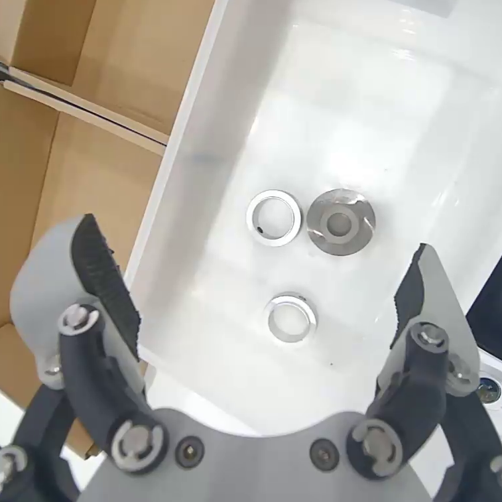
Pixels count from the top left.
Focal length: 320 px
- Rotating the image by a full turn, which half holds the metal flanged bushing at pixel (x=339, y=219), left or right?
= right
- Would the horizontal pixel coordinate of the centre be smaller than that of the metal flanged bushing?
= yes
